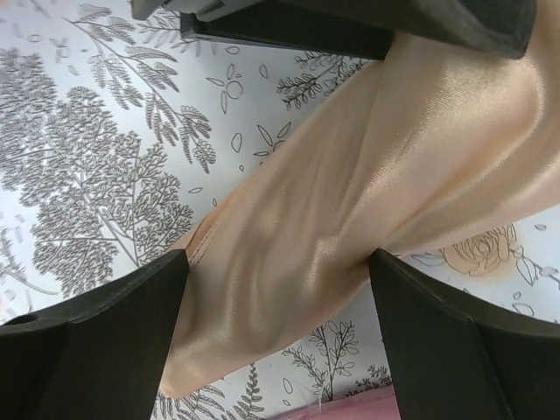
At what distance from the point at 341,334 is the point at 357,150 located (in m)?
0.087

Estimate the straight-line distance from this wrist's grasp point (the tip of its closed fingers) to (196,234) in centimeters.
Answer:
3.8

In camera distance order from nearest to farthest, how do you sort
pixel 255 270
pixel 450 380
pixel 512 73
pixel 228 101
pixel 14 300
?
pixel 450 380, pixel 512 73, pixel 255 270, pixel 228 101, pixel 14 300

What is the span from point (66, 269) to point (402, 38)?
204 millimetres

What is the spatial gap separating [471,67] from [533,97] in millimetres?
21

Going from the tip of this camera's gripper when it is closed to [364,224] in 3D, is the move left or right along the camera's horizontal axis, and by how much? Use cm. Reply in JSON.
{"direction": "right", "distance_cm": 3.3}

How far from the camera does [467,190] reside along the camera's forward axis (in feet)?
0.394

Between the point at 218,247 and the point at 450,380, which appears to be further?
the point at 218,247

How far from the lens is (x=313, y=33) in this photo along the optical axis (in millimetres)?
123

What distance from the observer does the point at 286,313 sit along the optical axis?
5.42 inches

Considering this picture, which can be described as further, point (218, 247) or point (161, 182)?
point (161, 182)

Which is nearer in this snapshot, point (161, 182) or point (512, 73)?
point (512, 73)

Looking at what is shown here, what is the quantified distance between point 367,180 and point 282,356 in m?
0.099

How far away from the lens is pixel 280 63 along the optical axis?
15.3 cm

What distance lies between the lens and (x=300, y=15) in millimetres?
119

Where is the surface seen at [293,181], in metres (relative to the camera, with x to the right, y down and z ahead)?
(0.005, -0.013, 0.138)

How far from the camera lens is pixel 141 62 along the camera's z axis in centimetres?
16.9

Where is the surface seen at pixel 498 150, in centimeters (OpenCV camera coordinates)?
(7.3, -2.1, 11.4)

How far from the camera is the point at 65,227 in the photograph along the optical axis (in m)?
0.191

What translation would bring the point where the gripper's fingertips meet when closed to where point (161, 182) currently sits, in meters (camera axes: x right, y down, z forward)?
(-0.059, -0.035, 0.024)

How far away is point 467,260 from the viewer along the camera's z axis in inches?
5.70

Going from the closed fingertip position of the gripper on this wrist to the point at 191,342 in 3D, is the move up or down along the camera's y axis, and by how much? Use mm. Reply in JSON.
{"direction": "down", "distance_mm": 34}

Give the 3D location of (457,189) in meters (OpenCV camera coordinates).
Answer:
(0.063, -0.009, 0.121)

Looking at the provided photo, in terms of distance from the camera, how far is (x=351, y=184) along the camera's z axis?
127 mm

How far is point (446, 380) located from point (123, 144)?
0.171 m

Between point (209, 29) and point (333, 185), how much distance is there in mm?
69

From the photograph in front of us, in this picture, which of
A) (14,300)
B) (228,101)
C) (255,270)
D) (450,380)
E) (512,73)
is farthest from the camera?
(14,300)
